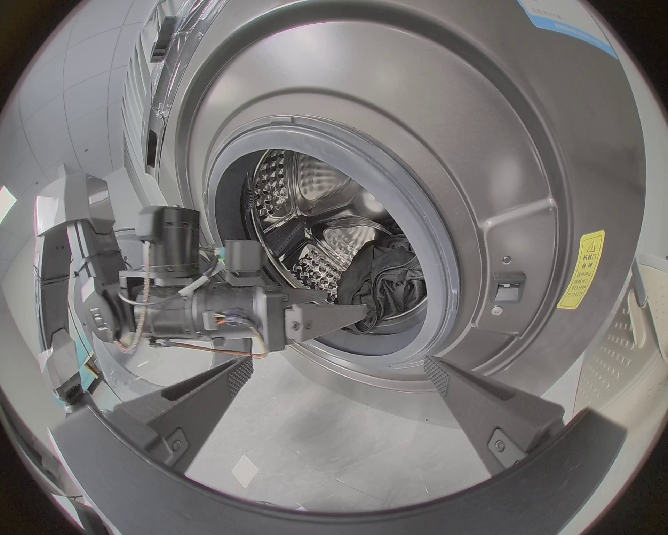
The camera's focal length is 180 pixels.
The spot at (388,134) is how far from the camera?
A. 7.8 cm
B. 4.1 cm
A.

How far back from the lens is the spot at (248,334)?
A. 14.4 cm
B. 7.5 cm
A.

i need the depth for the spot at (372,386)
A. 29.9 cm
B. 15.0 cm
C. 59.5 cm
A.

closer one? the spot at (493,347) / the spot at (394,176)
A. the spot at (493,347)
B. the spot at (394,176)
B.

